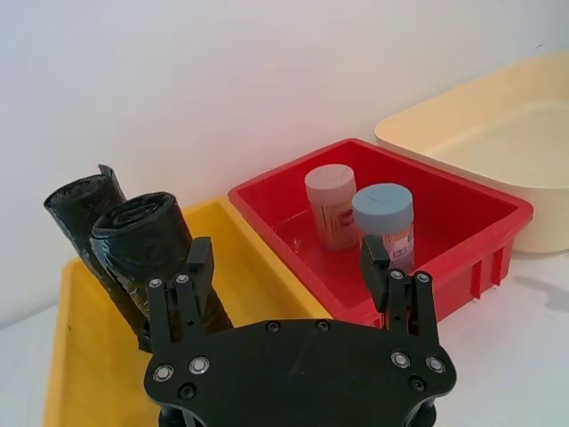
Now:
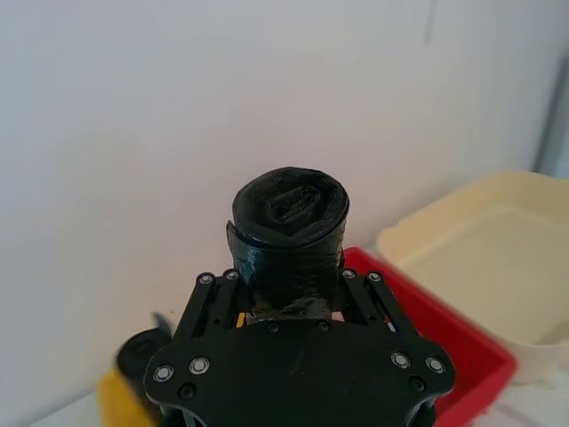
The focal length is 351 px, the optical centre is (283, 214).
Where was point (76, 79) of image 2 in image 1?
out of view
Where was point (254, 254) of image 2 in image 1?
moved
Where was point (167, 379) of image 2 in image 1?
on the gripper
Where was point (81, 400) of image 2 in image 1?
[45, 310]
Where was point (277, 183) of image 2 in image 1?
moved
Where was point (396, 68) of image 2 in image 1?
out of view
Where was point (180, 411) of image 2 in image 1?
on the gripper
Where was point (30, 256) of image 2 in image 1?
out of view
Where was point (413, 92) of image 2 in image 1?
out of view
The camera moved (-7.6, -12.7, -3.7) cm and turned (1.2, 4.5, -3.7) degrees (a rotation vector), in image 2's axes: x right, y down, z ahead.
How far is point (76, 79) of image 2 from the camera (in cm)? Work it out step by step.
Match in image 1: out of view, so can't triangulate
Depth by eye: about 30.2 cm
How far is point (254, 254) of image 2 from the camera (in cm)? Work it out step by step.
Match in image 1: it moved, so can't triangulate
Depth by eye: about 13.9 cm
